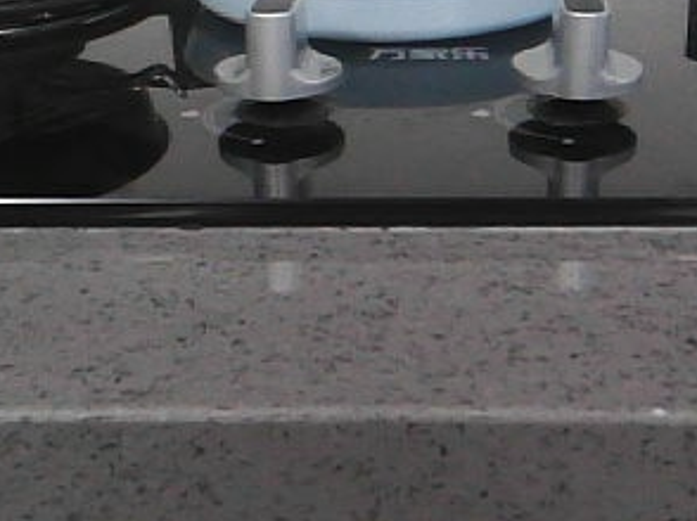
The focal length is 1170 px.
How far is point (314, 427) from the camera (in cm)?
23.6
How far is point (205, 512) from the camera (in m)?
0.24
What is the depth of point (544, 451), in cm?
23.6
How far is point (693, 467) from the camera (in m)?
0.24
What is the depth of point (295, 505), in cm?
24.3
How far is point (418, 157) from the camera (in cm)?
85.9
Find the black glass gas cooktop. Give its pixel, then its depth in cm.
(591, 114), 36.2 cm
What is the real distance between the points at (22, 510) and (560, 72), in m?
0.20
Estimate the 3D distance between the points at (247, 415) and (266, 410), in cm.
0.4
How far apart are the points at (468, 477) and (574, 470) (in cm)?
2.2
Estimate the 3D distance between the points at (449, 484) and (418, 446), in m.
0.01
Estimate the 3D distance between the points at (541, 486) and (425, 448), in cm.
2.6
